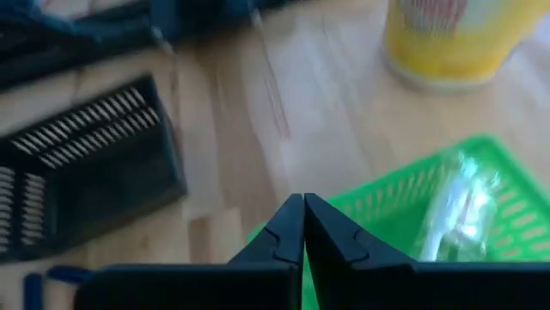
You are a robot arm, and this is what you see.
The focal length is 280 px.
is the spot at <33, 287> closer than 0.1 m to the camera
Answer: No.
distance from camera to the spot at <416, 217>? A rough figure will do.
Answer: About 18 cm.
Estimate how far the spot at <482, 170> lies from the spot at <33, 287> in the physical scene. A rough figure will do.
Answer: About 32 cm.
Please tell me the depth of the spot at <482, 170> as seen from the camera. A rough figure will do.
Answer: About 15 cm.
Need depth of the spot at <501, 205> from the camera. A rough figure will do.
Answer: About 15 cm.
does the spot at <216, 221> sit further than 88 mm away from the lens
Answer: Yes.
